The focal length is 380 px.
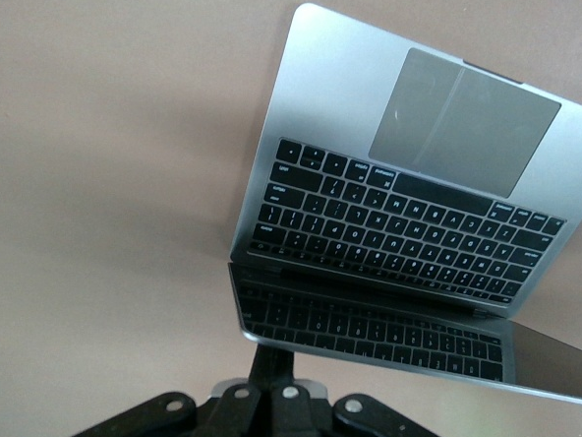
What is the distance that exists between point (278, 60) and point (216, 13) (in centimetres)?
5.0

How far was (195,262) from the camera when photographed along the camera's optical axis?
1.108 ft

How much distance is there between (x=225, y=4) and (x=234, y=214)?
153 mm

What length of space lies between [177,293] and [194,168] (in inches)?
4.83

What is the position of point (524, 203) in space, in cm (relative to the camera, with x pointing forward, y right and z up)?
(32.9, 20.6, 1.4)

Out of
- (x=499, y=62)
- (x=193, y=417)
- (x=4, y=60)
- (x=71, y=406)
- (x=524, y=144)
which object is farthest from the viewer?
(x=71, y=406)

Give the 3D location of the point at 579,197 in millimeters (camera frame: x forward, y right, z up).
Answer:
(332, 258, 19)

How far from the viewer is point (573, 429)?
49.8 centimetres

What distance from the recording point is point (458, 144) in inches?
11.80

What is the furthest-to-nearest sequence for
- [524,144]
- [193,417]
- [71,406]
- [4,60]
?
[71,406], [524,144], [4,60], [193,417]

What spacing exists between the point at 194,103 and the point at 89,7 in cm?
8.5

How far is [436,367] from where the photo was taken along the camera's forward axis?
0.186 m

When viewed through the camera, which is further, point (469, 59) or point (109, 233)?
point (109, 233)

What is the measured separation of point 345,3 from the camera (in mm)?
255

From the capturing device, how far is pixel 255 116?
11.22 inches

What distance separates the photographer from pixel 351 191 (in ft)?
1.021

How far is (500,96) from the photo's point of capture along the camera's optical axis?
28.5 cm

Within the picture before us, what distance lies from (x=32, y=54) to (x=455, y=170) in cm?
32.0

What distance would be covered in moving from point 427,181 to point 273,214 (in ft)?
0.425

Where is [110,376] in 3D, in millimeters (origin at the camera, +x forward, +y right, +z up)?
(390, -185, -162)

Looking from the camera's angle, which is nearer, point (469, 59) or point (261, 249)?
point (469, 59)

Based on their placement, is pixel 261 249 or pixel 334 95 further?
pixel 261 249

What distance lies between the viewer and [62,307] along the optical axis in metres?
0.348
